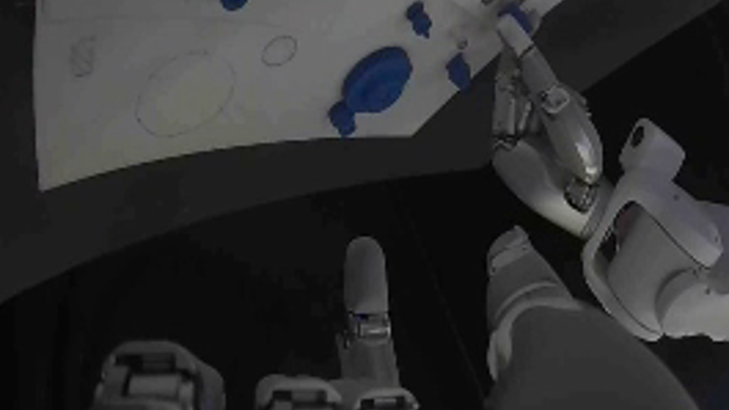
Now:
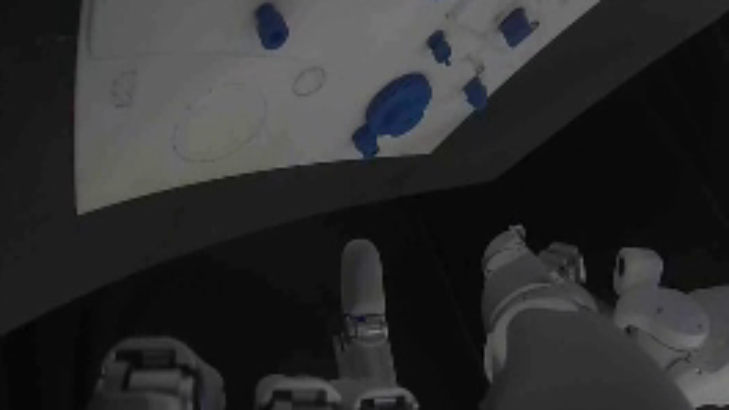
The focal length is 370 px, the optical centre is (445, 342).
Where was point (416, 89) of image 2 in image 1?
[395, 63]
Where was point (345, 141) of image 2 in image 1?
[320, 118]
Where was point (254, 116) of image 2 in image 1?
[222, 88]
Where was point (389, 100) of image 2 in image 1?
[366, 75]
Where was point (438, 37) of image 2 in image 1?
[417, 8]
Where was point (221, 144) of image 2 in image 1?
[188, 117]
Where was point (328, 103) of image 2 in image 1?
[301, 75]
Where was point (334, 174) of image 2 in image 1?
[310, 153]
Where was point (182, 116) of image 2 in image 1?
[146, 87]
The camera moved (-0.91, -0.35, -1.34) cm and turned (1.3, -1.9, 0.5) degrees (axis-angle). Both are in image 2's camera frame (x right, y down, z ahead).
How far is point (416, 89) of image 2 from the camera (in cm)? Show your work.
Match in image 1: (395, 63)
Lens distortion: too large to triangulate
Depth ≈ 27.4 cm
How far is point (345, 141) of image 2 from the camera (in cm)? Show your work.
Match in image 1: (320, 118)
Lens distortion: too large to triangulate
Depth ≈ 30.8 cm
